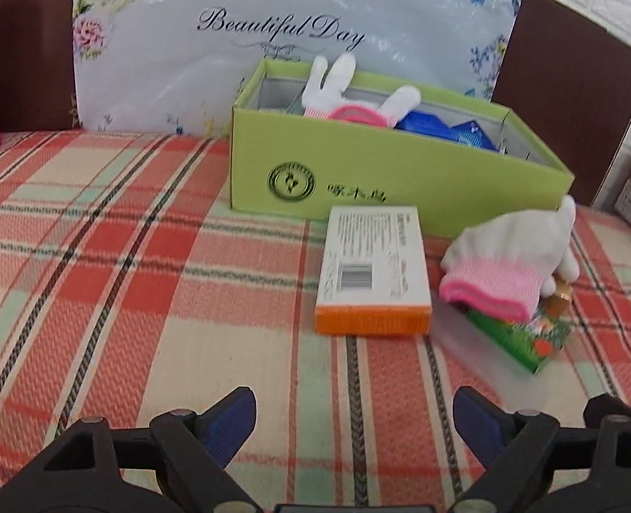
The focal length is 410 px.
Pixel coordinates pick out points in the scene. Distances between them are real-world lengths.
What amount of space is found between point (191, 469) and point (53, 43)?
501 mm

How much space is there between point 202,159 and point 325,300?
22.2cm

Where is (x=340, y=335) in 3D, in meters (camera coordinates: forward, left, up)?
(0.238, -0.015, -0.047)

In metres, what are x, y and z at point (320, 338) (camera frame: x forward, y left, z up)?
(0.234, -0.003, -0.048)

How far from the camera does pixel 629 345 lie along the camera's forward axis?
0.269m

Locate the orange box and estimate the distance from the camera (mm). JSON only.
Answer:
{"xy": [372, 274], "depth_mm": 245}

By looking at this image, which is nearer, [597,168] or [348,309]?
[348,309]

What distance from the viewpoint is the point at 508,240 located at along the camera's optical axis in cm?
26.6

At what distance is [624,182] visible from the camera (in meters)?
0.472

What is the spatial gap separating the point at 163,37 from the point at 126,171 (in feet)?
0.511

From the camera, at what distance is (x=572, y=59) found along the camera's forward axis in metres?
0.361

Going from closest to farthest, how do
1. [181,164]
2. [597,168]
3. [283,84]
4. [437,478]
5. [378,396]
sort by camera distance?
[437,478] < [378,396] < [181,164] < [283,84] < [597,168]

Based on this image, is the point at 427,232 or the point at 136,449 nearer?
the point at 136,449

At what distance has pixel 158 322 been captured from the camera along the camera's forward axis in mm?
227

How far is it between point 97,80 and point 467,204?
418 millimetres

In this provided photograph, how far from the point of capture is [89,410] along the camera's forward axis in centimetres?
17.5

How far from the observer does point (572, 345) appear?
26.2 cm

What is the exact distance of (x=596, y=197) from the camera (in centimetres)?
47.6
